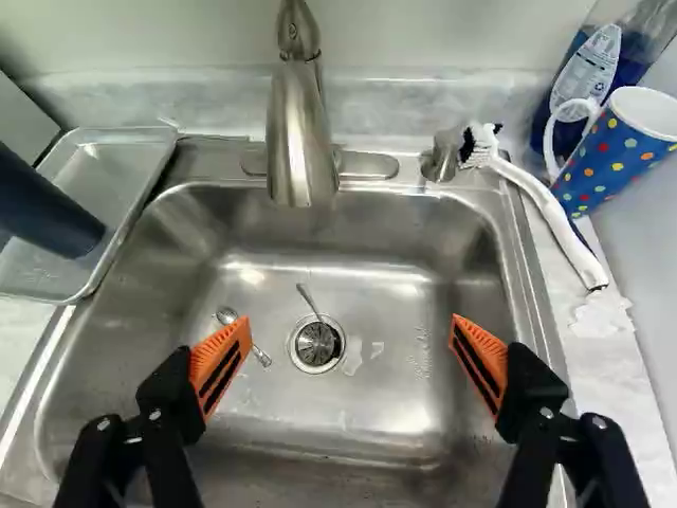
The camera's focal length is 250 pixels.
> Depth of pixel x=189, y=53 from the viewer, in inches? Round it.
15 inches from the camera.
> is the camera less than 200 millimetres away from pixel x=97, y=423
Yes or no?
Yes.
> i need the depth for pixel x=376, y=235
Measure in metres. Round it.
Estimated at 0.48 metres.
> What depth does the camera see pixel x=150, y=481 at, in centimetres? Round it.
It's about 8 centimetres away.
